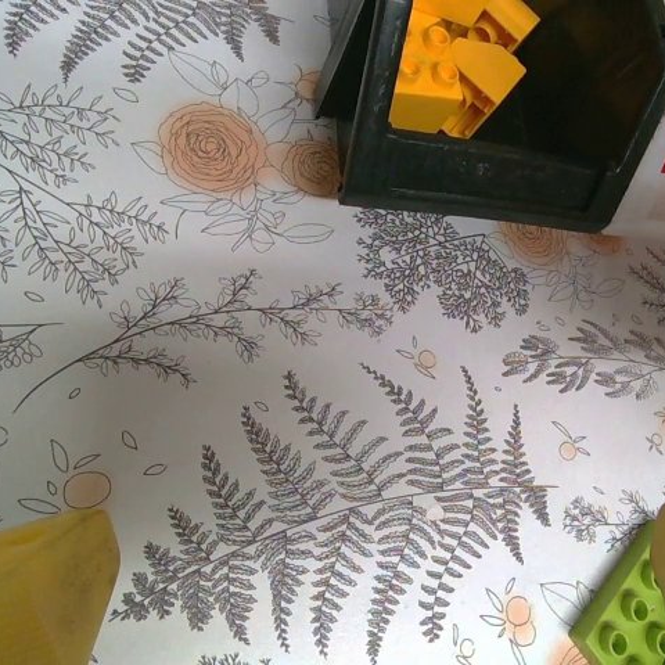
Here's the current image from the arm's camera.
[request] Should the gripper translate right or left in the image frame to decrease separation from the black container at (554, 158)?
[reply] right
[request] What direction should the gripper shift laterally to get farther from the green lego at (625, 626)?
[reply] left
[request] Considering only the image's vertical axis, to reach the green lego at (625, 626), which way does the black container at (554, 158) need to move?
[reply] down
